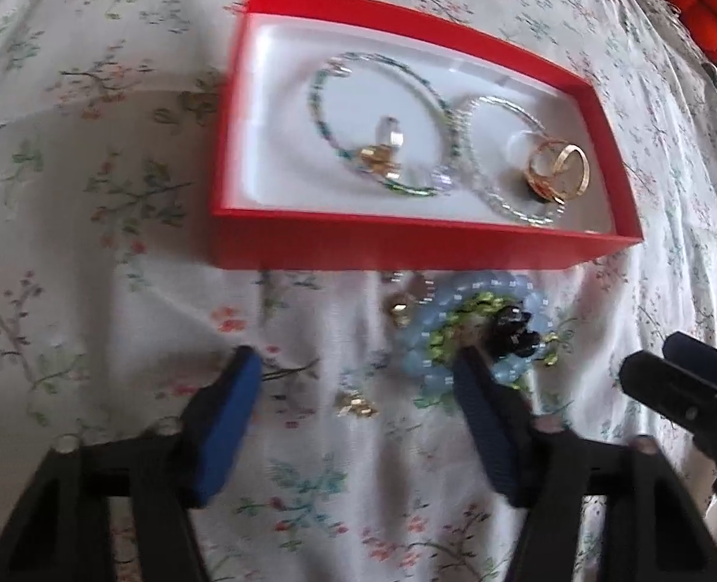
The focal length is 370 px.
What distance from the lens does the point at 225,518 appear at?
11.2 cm

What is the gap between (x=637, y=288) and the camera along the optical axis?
0.661ft

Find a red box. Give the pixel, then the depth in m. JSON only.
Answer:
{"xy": [417, 246], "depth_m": 0.119}

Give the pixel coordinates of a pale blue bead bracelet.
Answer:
(429, 362)

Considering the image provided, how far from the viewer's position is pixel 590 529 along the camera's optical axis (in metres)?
0.169

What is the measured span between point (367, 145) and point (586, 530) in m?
0.260

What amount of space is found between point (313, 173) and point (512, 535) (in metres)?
0.184

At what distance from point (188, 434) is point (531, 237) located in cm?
11.7

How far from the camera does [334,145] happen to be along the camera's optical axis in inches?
4.47

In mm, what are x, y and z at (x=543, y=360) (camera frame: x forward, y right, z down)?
(174, 96, 38)

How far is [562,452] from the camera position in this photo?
6.7 centimetres

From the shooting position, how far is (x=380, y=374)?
14.8 cm

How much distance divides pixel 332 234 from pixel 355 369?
2.53 inches

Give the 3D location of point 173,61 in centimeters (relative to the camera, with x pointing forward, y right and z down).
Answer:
(13.1, -8.6, -10.5)

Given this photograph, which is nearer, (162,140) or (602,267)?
(162,140)

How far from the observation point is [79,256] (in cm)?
11.2

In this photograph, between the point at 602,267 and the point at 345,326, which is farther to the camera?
the point at 602,267

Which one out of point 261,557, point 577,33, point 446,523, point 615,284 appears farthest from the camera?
point 577,33

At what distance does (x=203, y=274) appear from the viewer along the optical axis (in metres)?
0.127

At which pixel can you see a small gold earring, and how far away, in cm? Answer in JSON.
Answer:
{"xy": [358, 408], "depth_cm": 14.2}
